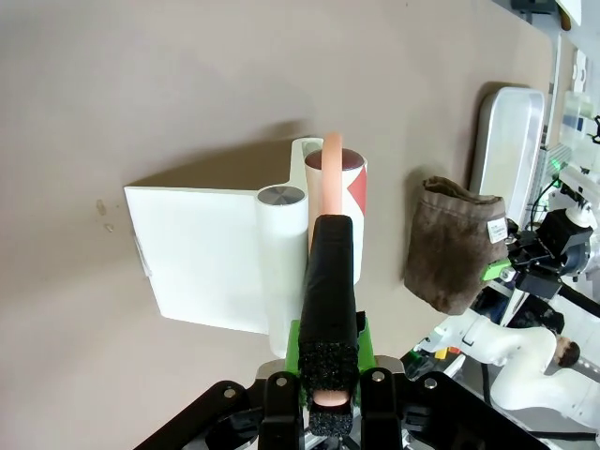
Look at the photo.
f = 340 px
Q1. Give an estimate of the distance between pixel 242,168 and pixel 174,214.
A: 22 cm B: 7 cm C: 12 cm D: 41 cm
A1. B

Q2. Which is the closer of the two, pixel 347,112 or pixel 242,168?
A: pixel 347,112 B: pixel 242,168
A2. B

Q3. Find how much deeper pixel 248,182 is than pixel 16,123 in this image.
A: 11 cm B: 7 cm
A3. A

